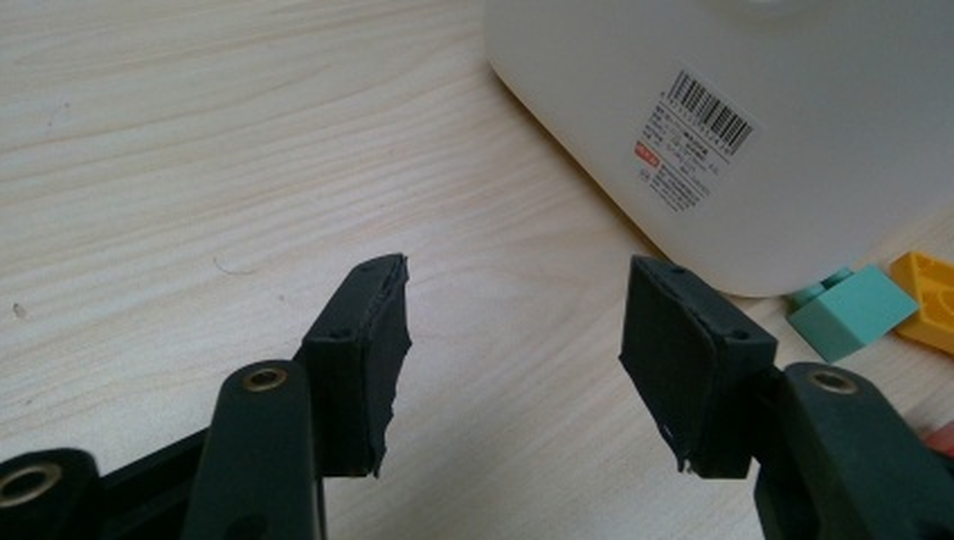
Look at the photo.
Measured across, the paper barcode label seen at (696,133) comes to 2.7 cm.
